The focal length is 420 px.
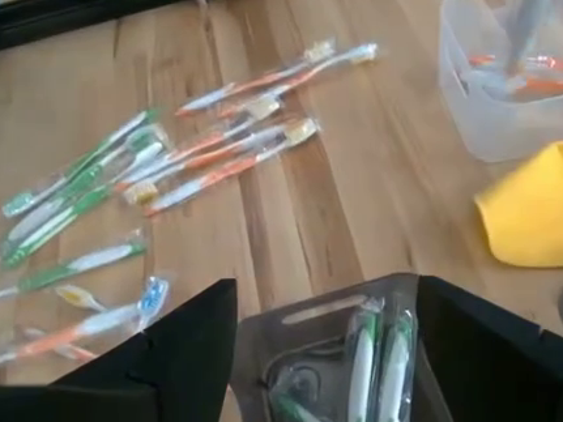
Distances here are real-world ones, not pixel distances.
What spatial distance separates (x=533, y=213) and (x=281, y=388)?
0.233 m

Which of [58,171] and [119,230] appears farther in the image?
[58,171]

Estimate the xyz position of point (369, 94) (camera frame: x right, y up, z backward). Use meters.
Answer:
(0.091, 0.120, -0.438)

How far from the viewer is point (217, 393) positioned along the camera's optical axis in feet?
0.278

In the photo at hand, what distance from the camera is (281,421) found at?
29.2cm

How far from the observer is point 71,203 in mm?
425

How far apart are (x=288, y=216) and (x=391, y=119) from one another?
0.144m

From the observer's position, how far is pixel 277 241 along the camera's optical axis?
0.371m

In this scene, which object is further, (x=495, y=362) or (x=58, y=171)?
(x=58, y=171)

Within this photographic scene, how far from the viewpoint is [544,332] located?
0.234ft

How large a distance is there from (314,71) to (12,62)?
1.339ft

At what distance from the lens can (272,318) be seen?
10.15 inches

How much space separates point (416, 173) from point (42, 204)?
1.202 feet

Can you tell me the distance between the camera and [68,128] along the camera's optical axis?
487 millimetres

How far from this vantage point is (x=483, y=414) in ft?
0.242

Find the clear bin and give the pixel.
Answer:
(482, 128)

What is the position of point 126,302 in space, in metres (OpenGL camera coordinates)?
(-0.134, -0.079, -0.365)

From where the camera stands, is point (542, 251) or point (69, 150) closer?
point (542, 251)
